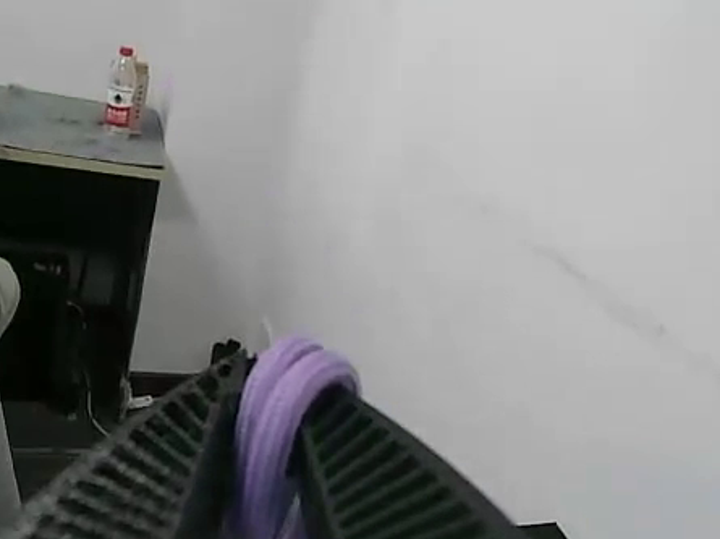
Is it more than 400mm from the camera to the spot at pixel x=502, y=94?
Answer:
Yes.
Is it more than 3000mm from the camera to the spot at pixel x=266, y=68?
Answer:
No.
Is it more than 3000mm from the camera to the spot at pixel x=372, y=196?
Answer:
No.
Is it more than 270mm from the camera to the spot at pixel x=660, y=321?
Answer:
Yes.
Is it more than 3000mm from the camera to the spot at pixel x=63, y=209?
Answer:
No.
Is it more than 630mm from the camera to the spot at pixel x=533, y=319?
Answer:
Yes.
